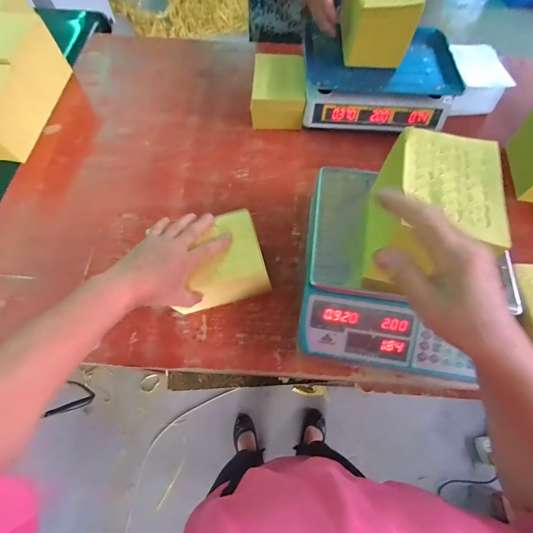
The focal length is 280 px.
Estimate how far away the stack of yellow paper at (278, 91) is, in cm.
67.0
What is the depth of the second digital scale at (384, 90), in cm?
67.1
